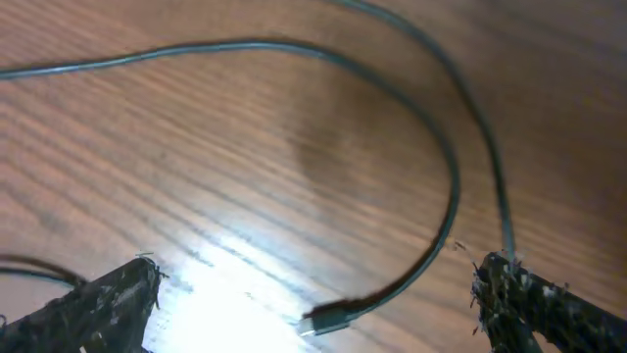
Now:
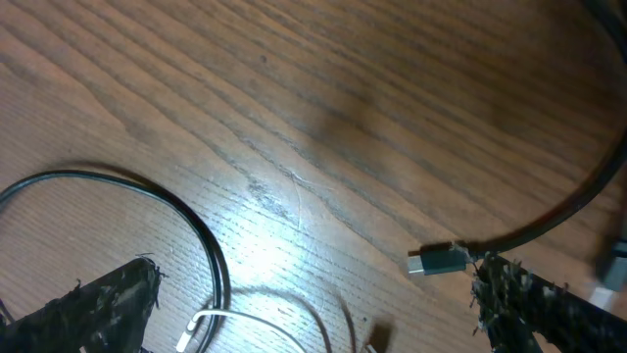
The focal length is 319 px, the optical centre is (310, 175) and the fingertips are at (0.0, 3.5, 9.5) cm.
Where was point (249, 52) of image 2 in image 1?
[148, 149]
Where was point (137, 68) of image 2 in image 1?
[49, 166]
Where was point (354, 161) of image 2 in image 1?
[245, 236]
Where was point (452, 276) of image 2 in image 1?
[340, 333]
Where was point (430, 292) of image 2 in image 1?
[327, 350]
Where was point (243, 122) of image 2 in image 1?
[148, 209]
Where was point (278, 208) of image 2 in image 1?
[185, 284]
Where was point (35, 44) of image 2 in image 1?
out of view
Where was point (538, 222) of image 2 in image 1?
[404, 277]
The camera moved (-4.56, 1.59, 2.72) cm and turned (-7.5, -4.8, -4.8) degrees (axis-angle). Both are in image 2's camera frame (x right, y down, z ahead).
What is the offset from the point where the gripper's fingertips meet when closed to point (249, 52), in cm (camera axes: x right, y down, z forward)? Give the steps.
In image 1: (148, 149)
Lens distortion: small
Without the rotation = (148, 149) rotated by (7.5, 4.8, 4.8) degrees = (182, 96)
Disparity in x = 182 - 249 = -67 px
Pixels from centre = 182 - 310 = -128 px
Depth = (focal length * move right - pixels from centre * move ahead) / disparity = (319 * (-4.56) - (-128) * 2.72) / (-67) = (-1454.64 - (-348.16)) / (-67) = -1106.48 / (-67) = 16.5 cm
Right of the camera = (x - centre x) * depth / focal length = (249 - 310) * 16.5 / 319 = -3.2 cm
Down from the camera = (y - centre y) * depth / focal length = (52 - 175) * 16.5 / 319 = -6.4 cm
Offset = (right, down, depth) - fingertips = (-3.2, -6.4, 16.5) - (0.0, 3.5, 9.5) = (-3.2, -9.9, 7.0) cm
Is that point where the fingertips would close? no
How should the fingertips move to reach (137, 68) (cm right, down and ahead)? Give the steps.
In image 1: (49, 166)
Lens distortion: small
Without the rotation = (49, 166) rotated by (7.5, 4.8, 4.8) degrees = (90, 106)
Disparity in x = 90 - 137 = -47 px
Pixels from centre = 90 - 310 = -220 px
Depth = (focal length * move right - pixels from centre * move ahead) / disparity = (319 * (-4.56) - (-220) * 2.72) / (-47) = (-1454.64 - (-598.4)) / (-47) = -856.24 / (-47) = 18.2 cm
Right of the camera = (x - centre x) * depth / focal length = (137 - 310) * 18.2 / 319 = -9.9 cm
Down from the camera = (y - centre y) * depth / focal length = (68 - 175) * 18.2 / 319 = -6.1 cm
Offset = (right, down, depth) - fingertips = (-9.9, -6.1, 18.2) - (0.0, 3.5, 9.5) = (-9.9, -9.6, 8.7) cm
Is that point where the fingertips would close? no
